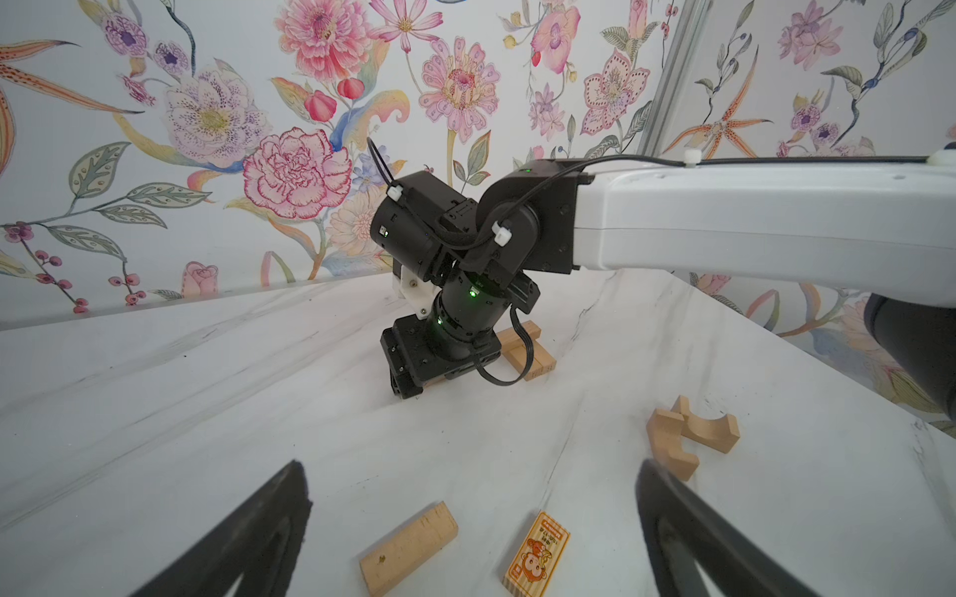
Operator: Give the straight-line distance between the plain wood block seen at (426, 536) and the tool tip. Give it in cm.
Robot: 22.5 cm
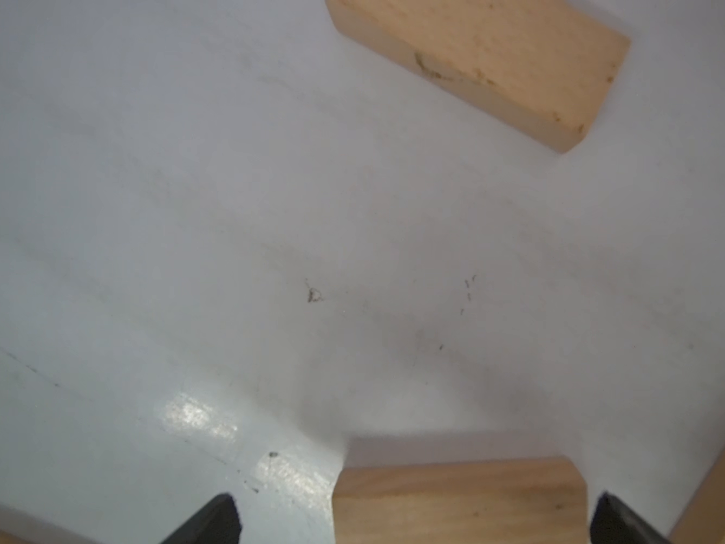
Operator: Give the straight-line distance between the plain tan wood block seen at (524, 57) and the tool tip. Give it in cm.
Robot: 11.4 cm
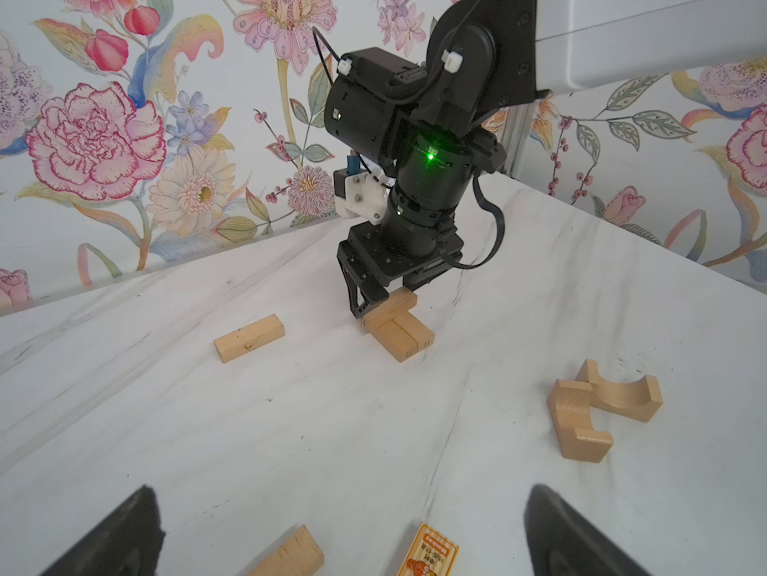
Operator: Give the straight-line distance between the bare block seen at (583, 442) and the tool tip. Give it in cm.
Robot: 29.7 cm
